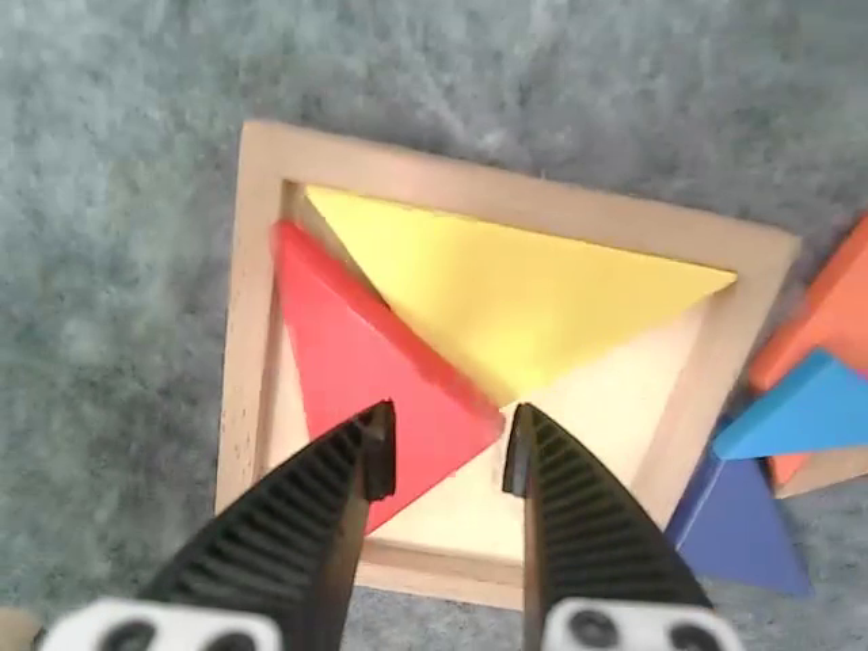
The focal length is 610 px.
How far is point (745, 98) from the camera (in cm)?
13.1
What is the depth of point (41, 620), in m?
0.211
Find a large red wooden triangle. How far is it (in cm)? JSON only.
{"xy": [360, 373], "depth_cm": 15.2}
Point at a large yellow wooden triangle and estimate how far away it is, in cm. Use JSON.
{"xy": [502, 290], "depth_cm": 14.4}
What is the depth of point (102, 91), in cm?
13.8
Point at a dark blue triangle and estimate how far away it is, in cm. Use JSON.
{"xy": [739, 521], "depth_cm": 16.9}
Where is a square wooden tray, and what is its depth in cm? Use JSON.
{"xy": [255, 341], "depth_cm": 15.4}
